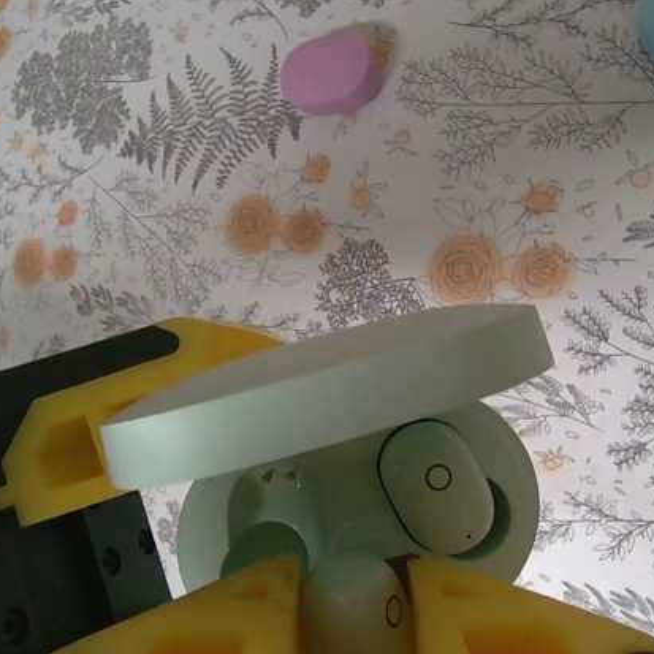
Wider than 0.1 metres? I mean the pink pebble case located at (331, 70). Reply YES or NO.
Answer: NO
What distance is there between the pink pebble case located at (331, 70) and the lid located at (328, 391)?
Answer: 0.337 metres
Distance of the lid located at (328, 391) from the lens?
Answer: 0.063 metres
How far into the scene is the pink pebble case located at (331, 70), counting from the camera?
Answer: 0.356 metres
